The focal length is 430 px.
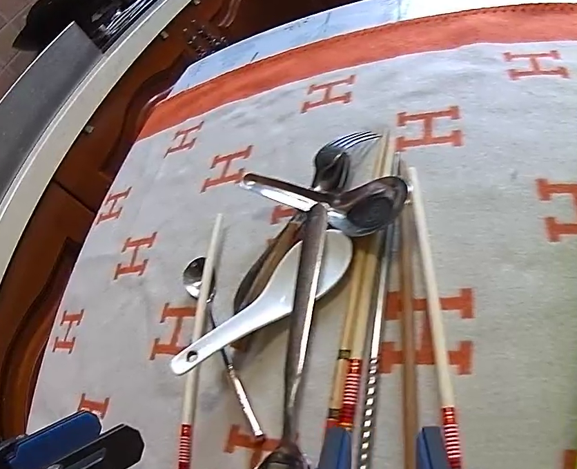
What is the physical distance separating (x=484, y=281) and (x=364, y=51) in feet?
0.922

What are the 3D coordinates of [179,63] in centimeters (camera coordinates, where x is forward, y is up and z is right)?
(72.4, 32.1, -21.2)

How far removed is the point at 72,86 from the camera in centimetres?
58.3

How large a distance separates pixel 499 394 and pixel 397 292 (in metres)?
0.077

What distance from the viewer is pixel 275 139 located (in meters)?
0.359

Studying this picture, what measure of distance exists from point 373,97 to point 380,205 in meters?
0.134

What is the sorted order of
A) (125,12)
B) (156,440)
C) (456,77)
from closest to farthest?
(156,440), (456,77), (125,12)

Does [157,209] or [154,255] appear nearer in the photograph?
[154,255]

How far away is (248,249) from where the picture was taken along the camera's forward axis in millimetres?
294

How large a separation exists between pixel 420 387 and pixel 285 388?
70 mm

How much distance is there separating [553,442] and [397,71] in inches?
12.10

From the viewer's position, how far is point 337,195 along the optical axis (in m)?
0.268

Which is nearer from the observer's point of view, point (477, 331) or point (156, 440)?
point (477, 331)

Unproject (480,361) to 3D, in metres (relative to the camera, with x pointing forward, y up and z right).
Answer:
(0.173, -0.057, 0.088)

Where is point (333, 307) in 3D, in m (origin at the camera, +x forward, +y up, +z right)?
(0.231, -0.040, 0.025)

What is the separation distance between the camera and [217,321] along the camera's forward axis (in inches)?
10.70

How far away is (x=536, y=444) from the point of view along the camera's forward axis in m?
0.138

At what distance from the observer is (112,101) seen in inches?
23.57

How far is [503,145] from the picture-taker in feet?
0.784

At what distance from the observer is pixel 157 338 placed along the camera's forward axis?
296 mm

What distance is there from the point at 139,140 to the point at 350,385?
455mm

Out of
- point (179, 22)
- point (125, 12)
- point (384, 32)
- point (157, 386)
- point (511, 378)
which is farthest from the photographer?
point (125, 12)

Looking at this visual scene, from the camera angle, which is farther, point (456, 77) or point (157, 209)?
point (157, 209)
